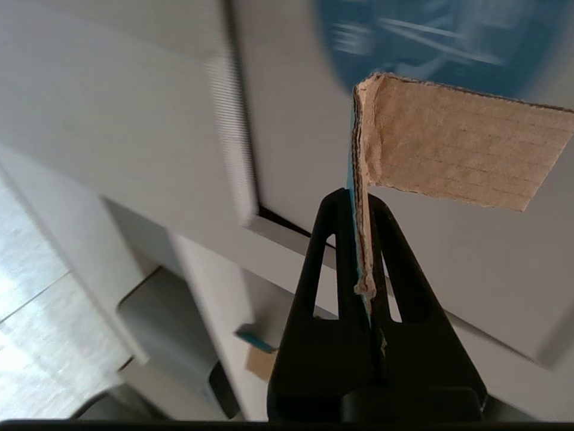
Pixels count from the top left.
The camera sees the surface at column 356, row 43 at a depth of 15.4 centimetres.
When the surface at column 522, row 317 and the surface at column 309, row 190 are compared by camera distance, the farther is the surface at column 309, row 190.
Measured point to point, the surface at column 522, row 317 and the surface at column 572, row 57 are 12.5 centimetres apart.
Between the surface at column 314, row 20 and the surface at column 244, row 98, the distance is 7.0 centimetres.
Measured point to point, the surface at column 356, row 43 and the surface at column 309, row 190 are 9.5 centimetres apart.
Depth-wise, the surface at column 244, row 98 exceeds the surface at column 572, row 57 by 11.2 centimetres.
